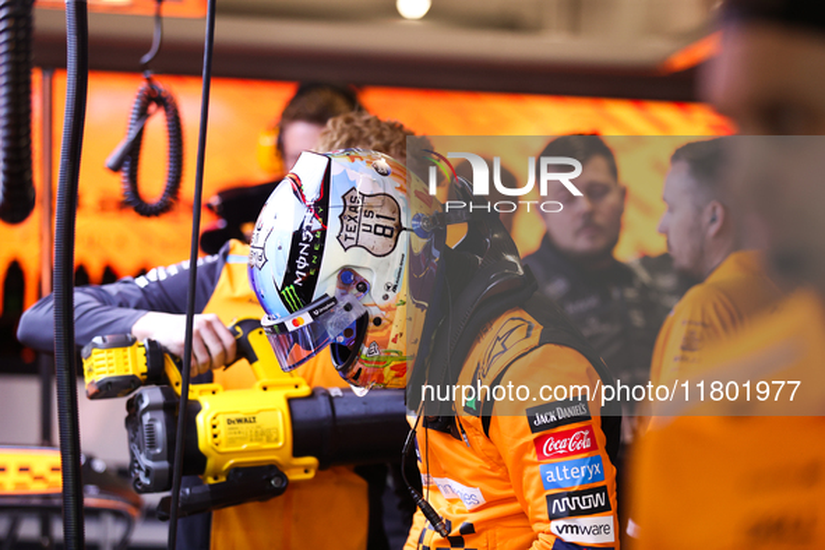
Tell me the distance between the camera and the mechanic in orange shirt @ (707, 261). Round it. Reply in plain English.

Along the camera's viewing axis, the mechanic in orange shirt @ (707, 261) is 1.7 meters out.

